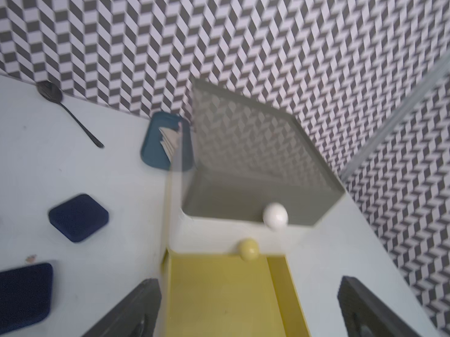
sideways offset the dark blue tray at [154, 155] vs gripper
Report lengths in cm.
19.0 centimeters left.

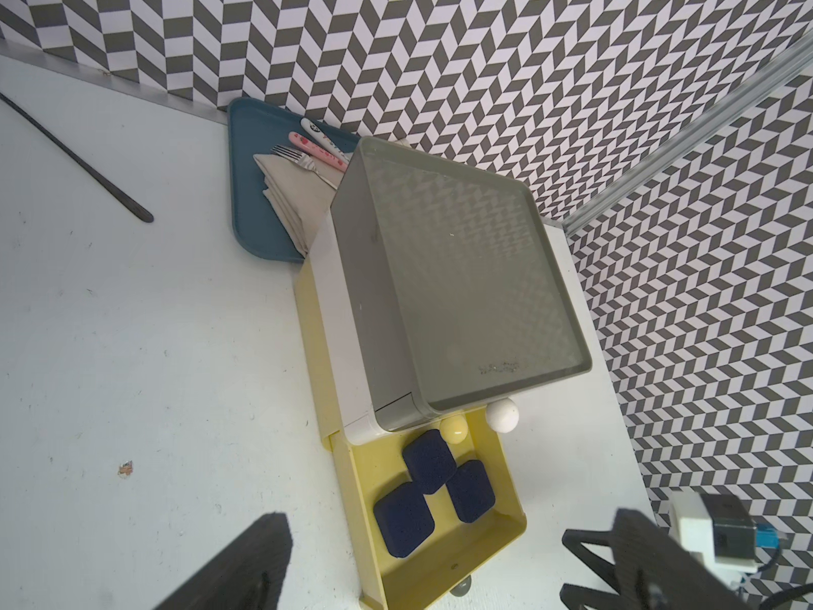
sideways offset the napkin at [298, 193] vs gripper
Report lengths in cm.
16.9 centimeters left.

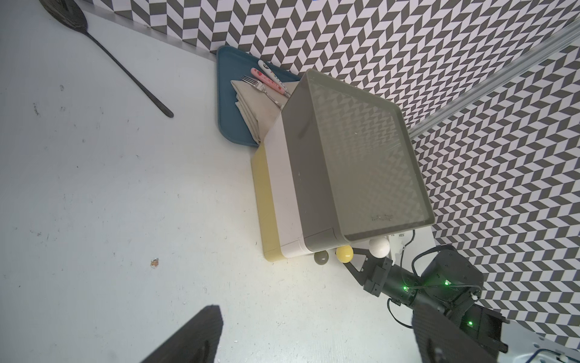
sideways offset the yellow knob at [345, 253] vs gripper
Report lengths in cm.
6.3 centimeters right.

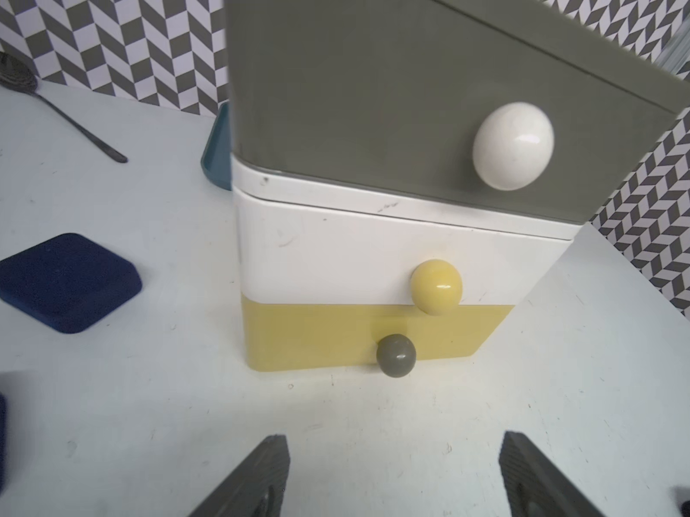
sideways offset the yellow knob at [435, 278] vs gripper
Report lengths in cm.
3.0 centimeters right.

